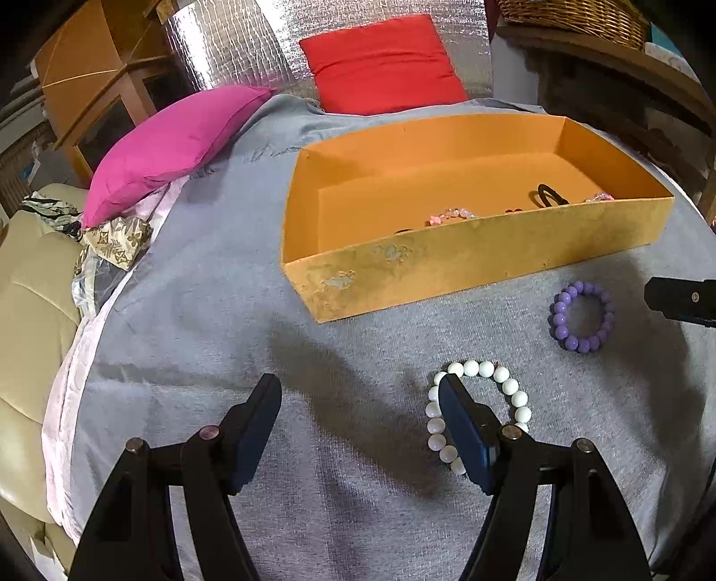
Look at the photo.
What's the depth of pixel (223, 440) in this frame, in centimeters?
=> About 6.9 centimeters
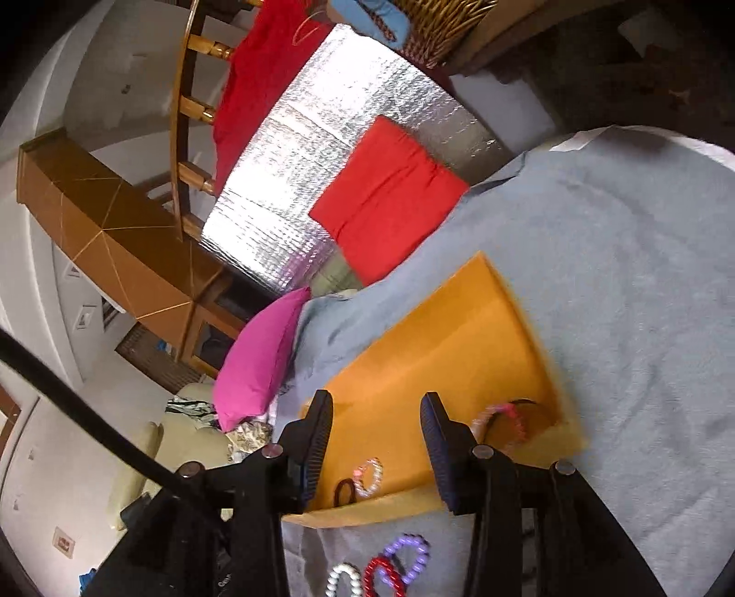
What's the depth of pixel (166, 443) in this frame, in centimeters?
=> About 83.2 centimeters
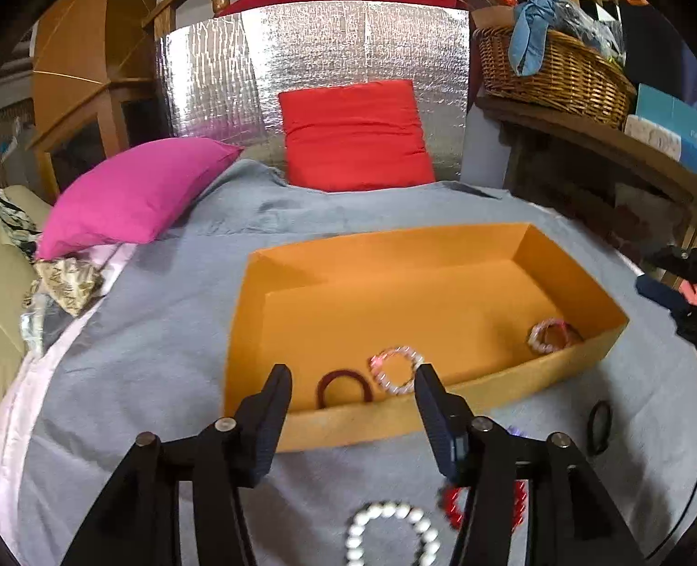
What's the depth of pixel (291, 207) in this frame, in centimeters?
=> About 50.8 centimeters
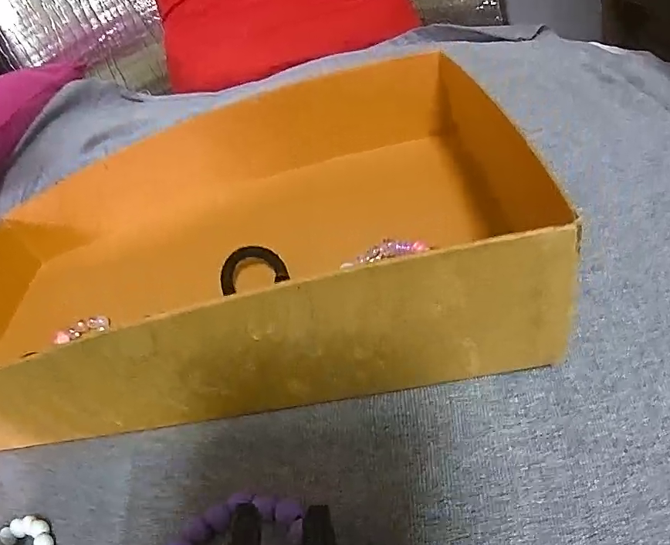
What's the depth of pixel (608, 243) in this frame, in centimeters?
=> About 20.4 centimeters
